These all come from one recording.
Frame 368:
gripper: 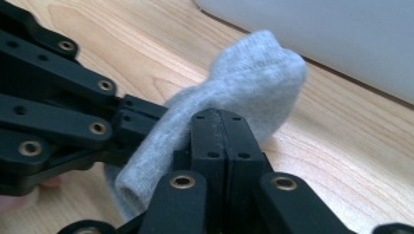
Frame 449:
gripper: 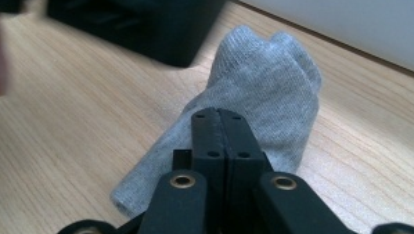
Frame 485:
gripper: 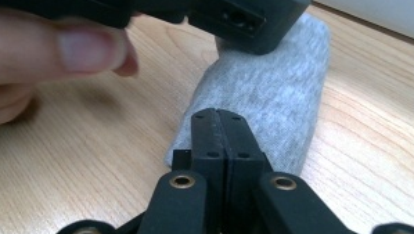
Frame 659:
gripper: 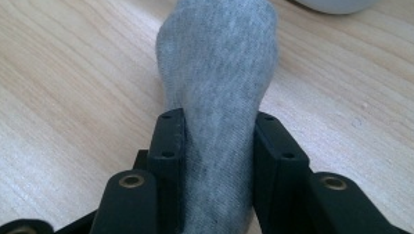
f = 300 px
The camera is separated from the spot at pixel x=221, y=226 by 8.4 centimetres.
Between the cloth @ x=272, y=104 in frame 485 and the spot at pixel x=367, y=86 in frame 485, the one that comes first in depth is the cloth @ x=272, y=104 in frame 485.
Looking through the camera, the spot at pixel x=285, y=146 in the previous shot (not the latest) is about 9.6 centimetres away.
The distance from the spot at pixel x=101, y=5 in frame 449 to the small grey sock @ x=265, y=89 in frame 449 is 5.5 centimetres.
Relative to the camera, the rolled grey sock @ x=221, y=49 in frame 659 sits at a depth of 9.2 centimetres.
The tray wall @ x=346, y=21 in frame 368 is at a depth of 15.0 centimetres.
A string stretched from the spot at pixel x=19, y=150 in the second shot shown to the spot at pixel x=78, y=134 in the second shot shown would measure 2.8 centimetres.
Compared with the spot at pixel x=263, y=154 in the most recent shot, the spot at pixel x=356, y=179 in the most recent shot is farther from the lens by 5.5 centimetres.
